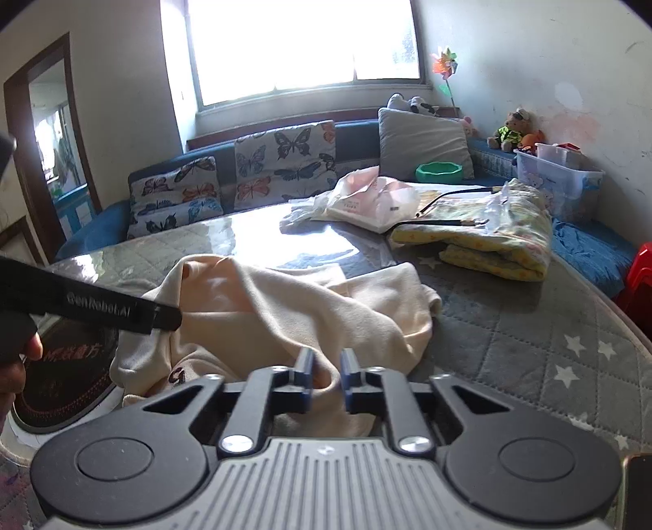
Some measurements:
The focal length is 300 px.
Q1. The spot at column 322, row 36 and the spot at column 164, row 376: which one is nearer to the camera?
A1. The spot at column 164, row 376

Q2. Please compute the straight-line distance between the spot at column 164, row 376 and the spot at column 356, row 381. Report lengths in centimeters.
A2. 14 centimetres

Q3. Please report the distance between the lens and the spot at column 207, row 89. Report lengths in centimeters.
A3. 214 centimetres

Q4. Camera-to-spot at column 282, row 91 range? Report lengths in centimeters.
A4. 219 centimetres

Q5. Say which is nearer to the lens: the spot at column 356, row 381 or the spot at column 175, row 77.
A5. The spot at column 356, row 381

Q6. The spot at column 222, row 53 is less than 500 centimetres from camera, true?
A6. Yes

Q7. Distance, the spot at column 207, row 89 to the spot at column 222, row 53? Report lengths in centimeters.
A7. 37 centimetres

